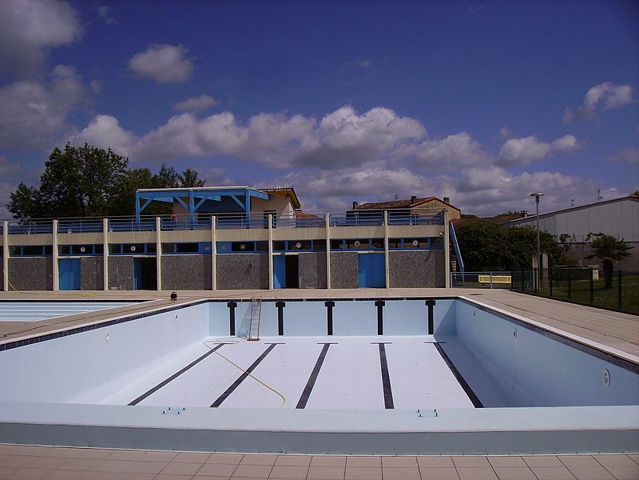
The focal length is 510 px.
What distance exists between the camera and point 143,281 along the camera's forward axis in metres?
27.3

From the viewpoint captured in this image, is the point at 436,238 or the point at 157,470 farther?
the point at 436,238

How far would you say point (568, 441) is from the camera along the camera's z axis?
3938 mm

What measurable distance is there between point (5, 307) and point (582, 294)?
1960 centimetres

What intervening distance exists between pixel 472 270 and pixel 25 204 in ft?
121

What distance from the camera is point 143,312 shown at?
1313cm

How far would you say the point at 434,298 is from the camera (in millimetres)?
17469

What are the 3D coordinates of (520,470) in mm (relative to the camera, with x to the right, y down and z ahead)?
(1463, 1678, 3693)

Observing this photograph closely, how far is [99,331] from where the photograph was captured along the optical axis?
10.9 m

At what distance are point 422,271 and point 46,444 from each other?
21.8 meters

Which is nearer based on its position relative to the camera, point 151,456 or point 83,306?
point 151,456

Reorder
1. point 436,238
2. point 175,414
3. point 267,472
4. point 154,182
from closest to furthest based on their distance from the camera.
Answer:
point 267,472
point 175,414
point 436,238
point 154,182

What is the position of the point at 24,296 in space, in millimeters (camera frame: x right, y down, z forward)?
(-12666, 2417, 21766)

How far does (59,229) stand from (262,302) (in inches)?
624

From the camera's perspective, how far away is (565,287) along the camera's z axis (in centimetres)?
1903

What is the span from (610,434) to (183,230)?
2416cm

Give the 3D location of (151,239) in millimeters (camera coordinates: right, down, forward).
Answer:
(-8723, -21, 26312)

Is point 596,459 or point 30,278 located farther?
point 30,278

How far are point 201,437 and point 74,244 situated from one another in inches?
1017

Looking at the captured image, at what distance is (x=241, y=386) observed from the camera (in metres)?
11.0

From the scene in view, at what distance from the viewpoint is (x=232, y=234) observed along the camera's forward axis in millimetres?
25734

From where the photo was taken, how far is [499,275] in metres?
24.5

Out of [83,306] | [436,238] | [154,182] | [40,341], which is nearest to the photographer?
[40,341]
